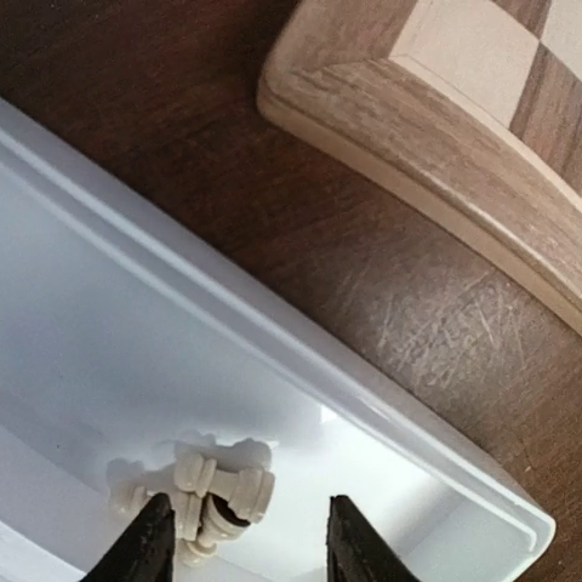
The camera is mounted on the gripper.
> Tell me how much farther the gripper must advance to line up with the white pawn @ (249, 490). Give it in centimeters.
1.2 centimeters forward.
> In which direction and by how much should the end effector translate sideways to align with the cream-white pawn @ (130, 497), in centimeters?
Best guess: 3.8 centimeters left.
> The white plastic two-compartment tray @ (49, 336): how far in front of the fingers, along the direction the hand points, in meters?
The white plastic two-compartment tray @ (49, 336) is 0.029 meters ahead.
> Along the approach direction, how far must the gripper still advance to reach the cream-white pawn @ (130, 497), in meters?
Approx. 0.016 meters.
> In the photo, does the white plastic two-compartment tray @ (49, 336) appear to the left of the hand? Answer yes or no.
yes
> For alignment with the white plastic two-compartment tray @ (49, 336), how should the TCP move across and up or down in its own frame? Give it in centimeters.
In the gripper's own frame, pointing the fingers straight at the white plastic two-compartment tray @ (49, 336) calls for a shift of 5.8 centimeters left and 3.4 centimeters up.
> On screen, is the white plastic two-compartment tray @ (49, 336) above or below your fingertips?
The white plastic two-compartment tray @ (49, 336) appears above the fingertips in the picture.
